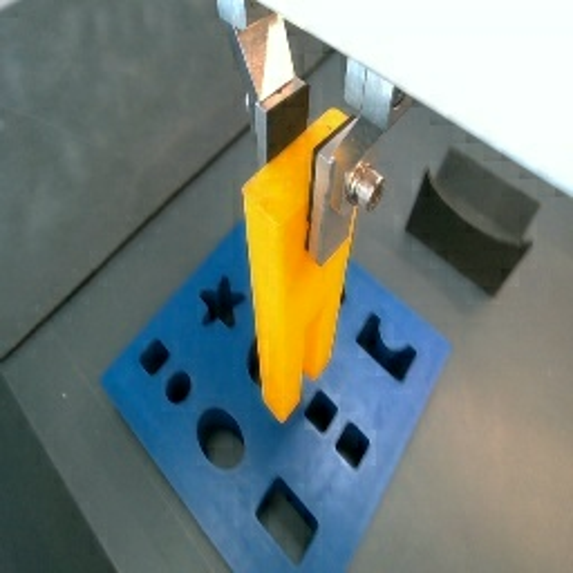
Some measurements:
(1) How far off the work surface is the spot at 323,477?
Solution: 5 cm.
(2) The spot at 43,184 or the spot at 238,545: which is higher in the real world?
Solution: The spot at 43,184.
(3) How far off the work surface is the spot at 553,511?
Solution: 0 cm.
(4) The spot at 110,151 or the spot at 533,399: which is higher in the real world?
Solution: The spot at 110,151.
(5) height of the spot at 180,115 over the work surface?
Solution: 5 cm.
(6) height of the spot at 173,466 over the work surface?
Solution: 5 cm.
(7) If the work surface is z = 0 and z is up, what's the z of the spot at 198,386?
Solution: 5 cm.
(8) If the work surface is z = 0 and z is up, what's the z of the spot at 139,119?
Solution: 7 cm.
